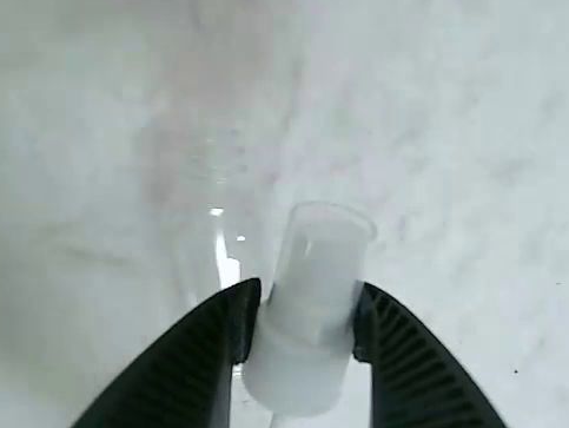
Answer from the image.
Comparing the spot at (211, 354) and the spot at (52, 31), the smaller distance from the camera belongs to the spot at (211, 354).
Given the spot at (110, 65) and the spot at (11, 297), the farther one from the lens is the spot at (11, 297).
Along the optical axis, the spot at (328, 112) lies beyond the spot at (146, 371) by 8.1 cm.
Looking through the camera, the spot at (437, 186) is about 19.2 cm away.
